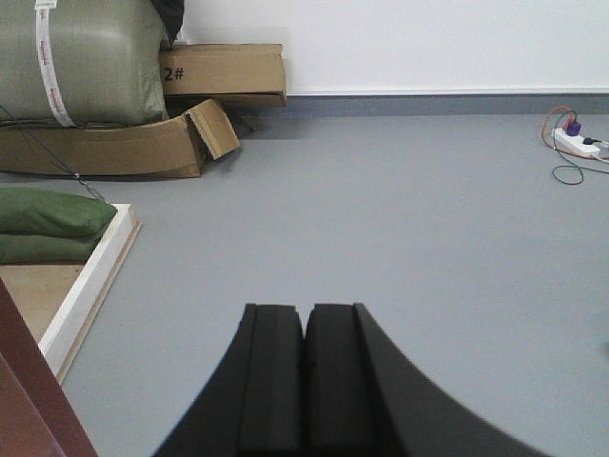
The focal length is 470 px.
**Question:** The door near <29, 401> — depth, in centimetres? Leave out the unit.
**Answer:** 43.8

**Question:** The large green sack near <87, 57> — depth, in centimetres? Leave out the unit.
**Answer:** 165.0

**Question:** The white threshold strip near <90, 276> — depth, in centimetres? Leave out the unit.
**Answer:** 133.9

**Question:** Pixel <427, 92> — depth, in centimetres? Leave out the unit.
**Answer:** 227.7

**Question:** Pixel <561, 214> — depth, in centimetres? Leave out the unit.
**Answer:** 167.6

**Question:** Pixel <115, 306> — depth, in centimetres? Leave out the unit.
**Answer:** 136.4

